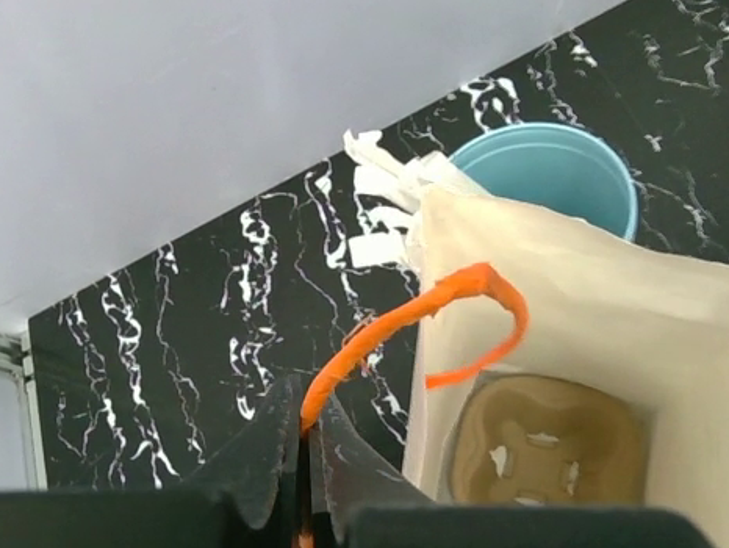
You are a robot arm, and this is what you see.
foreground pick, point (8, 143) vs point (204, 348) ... Point (8, 143).
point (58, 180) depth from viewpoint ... 476mm.
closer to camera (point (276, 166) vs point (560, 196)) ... Point (560, 196).
